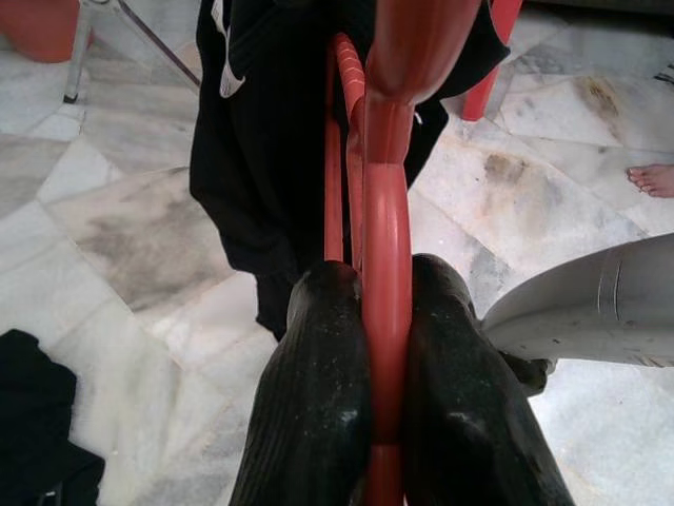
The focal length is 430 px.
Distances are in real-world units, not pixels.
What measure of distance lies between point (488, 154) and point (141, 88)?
2.938 feet

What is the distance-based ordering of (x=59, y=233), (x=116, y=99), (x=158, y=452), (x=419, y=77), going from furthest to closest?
(x=116, y=99), (x=59, y=233), (x=158, y=452), (x=419, y=77)

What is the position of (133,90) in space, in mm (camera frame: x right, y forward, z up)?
(-524, 1068, 407)

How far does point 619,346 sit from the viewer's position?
31.9 cm

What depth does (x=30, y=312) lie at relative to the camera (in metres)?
0.816

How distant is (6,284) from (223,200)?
2.661 ft

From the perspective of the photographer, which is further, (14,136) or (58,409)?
(14,136)

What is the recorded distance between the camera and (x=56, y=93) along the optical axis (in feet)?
3.434

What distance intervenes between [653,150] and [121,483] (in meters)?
1.408

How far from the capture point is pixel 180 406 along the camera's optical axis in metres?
0.756

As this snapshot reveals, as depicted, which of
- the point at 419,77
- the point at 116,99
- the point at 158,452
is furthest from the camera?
the point at 116,99

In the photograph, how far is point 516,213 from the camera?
3.274 feet

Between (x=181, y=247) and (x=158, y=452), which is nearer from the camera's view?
(x=158, y=452)

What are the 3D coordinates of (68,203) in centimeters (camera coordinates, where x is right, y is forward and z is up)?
(-59.3, 92.1, 10.3)

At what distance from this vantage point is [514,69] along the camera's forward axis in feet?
3.918

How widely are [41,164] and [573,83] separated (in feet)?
4.523

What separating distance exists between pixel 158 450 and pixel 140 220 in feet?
1.531

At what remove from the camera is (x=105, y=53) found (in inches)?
43.95

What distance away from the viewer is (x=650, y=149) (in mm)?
1097

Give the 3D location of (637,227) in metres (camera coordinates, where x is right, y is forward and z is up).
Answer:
(0.710, 1.002, 0.056)

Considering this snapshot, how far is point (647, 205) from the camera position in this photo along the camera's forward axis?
40.58 inches

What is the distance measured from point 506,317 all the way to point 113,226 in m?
0.817

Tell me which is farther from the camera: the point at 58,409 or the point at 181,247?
the point at 181,247
